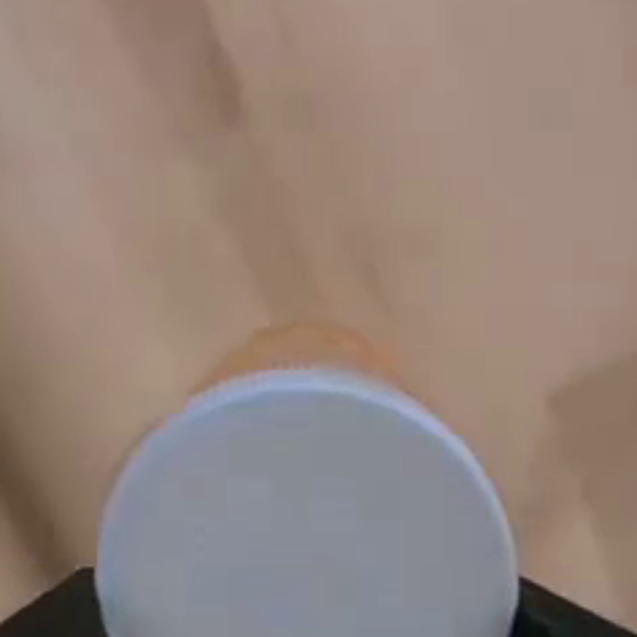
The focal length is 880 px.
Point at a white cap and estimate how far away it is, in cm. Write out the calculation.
Location: (309, 576)
Edges: (98, 569), (516, 569)
Span in the image = 516 - 98 = 418 px
Physical span ~ 4.1 cm
Depth = focal length * physical span / span in the image = 880 * 4.1 / 418 = 8.6 cm
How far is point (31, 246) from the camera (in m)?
0.237
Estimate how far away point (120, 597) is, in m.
0.088
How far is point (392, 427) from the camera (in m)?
0.082
